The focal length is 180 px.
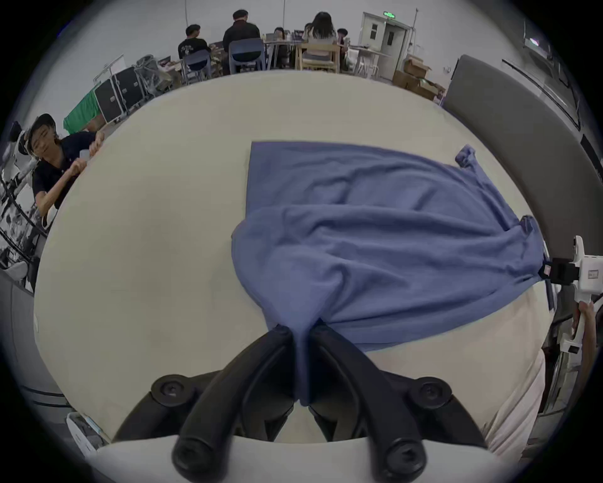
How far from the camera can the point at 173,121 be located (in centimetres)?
37.0

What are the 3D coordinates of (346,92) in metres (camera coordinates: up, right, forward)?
(0.542, 0.162, 0.487)

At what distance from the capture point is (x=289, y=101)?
400mm

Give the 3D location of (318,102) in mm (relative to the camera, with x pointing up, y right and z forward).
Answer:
(392, 49, 403)

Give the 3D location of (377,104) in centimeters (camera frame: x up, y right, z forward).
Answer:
(46.6, 25.9, 45.2)

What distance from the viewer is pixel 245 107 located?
1.249 ft

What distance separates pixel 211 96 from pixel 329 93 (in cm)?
43.7

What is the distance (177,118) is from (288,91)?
370mm

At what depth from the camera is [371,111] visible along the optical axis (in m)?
0.406

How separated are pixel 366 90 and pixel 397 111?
0.232 metres

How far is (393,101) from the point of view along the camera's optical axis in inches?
20.04

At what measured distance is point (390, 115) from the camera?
41.2 cm

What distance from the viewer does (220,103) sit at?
1.341 ft

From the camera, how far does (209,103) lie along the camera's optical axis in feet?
1.367

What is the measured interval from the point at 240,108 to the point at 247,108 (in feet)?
0.072

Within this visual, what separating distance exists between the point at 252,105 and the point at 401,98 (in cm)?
70.5

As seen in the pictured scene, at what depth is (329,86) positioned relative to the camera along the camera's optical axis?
519mm
